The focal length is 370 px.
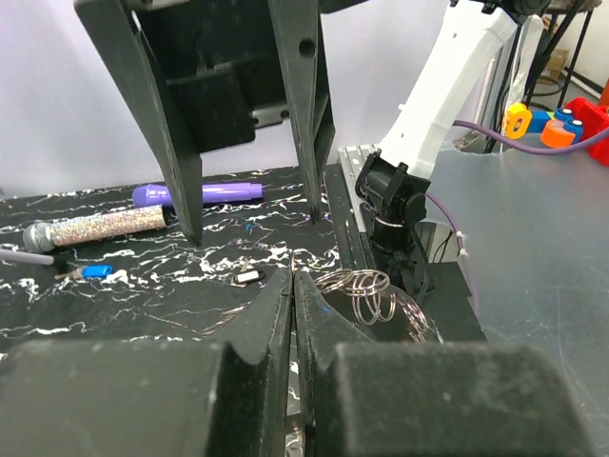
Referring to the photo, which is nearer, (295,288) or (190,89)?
(295,288)

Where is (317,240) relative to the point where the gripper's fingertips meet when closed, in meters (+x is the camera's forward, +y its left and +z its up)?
(0.453, -0.034, 0.004)

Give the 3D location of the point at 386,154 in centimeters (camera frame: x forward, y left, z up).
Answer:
(47.7, -11.4, 9.8)

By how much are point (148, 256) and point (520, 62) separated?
2.379 feet

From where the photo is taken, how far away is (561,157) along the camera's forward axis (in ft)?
2.34

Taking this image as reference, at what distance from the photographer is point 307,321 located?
90 millimetres

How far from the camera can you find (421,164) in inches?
18.03

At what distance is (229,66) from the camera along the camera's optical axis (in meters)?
0.20

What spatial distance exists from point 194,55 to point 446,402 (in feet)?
0.69

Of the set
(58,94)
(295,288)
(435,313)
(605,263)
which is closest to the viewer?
(295,288)

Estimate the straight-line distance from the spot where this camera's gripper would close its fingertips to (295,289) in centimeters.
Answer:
3.1

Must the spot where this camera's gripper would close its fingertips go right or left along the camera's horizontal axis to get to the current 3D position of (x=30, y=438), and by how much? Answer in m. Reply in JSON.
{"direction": "left", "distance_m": 0.019}

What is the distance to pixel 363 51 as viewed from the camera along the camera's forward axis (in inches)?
25.98

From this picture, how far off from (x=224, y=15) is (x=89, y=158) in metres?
0.70

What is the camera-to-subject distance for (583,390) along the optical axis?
0.40 m

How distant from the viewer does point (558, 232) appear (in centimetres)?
57.0

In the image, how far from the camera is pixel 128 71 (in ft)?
0.57

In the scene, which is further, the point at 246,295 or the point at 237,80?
the point at 246,295

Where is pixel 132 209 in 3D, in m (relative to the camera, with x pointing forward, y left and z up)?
(0.648, 0.288, 0.038)

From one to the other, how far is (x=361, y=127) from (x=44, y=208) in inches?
25.89

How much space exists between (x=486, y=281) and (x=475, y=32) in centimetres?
31.4

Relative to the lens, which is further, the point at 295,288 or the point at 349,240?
the point at 349,240

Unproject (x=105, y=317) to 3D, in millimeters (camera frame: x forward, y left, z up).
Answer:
(522, 271, -121)

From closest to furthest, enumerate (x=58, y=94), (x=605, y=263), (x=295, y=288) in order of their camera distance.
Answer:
(x=295, y=288)
(x=605, y=263)
(x=58, y=94)

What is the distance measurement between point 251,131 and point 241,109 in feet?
0.05

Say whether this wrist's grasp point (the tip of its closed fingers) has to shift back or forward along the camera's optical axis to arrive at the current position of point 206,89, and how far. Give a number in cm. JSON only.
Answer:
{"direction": "forward", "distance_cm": 5.8}

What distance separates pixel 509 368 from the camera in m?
0.03
